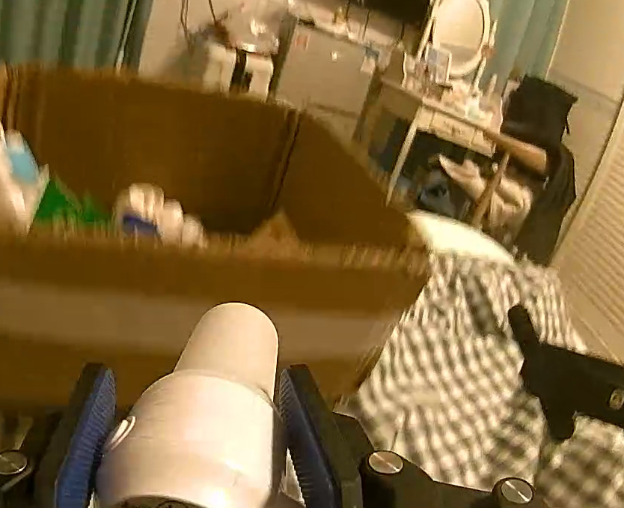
Question: quick q: the surface at column 206, row 484 farther from cam than the surface at column 218, row 360?
Answer: Nope.

Question: The surface at column 130, row 433 and the surface at column 271, row 227: which is further from the camera?
Answer: The surface at column 271, row 227.

Question: Please report the distance between the lens and the surface at column 127, row 58. Give it in inches.
Answer: 71.2 in.

Question: Are the camera and the surface at column 563, row 472 separated by more than 26 in?
Answer: Nope.

Question: What's the distance to the surface at column 537, row 286 from the camera position (inches)?
Answer: 22.1 in.

Question: The surface at column 127, row 58 to the surface at column 130, row 433, how far (inches)?
Answer: 82.8 in.

